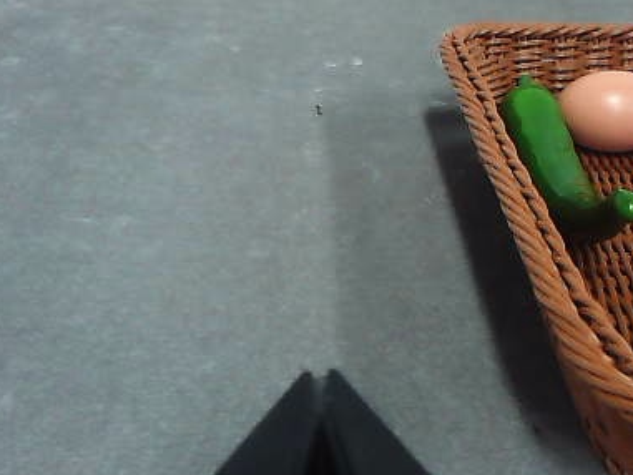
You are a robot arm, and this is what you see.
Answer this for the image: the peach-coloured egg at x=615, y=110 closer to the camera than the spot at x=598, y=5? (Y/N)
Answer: Y
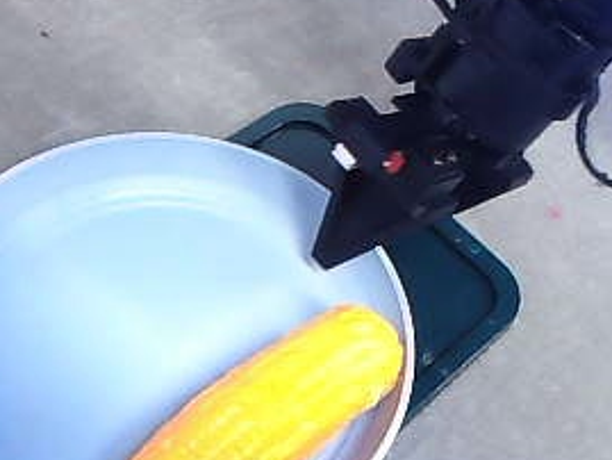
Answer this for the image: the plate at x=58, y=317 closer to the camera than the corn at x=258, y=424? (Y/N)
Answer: N
